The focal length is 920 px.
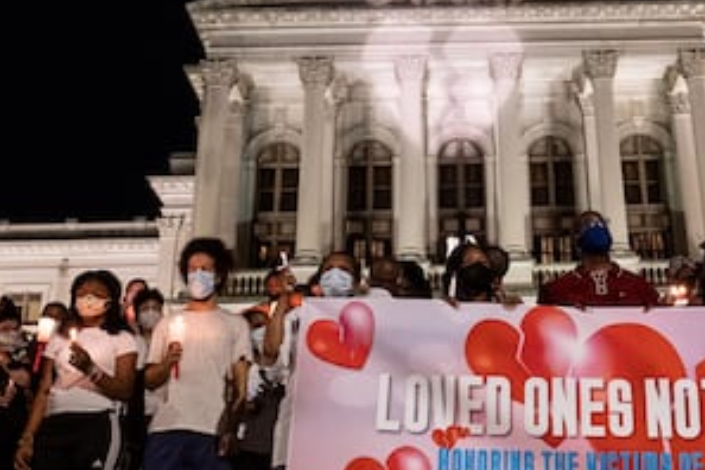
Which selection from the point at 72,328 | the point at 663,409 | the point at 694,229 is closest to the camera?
the point at 663,409

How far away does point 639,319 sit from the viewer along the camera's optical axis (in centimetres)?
492

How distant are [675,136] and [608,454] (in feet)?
82.3

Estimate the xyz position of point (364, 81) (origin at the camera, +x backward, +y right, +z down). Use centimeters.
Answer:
(-2974, 42, -492)

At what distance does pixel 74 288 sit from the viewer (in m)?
5.42

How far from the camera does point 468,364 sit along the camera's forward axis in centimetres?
496

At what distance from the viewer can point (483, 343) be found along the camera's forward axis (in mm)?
4986

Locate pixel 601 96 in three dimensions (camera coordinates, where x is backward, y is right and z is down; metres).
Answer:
(-26.54, 7.35, -4.11)

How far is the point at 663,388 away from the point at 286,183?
25.6 m

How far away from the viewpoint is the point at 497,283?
217 inches

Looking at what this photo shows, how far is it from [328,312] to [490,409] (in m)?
1.04

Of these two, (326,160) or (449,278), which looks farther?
(326,160)

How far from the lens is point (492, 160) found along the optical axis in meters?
29.2

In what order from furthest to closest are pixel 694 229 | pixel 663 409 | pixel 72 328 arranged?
1. pixel 694 229
2. pixel 72 328
3. pixel 663 409

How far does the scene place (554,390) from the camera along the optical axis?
485cm

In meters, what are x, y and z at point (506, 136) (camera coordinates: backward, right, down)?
(-26.52, 4.49, -2.87)

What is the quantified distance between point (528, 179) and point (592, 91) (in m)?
3.34

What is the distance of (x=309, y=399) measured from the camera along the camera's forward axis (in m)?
5.05

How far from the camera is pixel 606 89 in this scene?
26.6 m

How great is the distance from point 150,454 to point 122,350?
62cm

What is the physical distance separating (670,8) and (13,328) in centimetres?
2415

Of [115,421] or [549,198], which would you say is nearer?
[115,421]
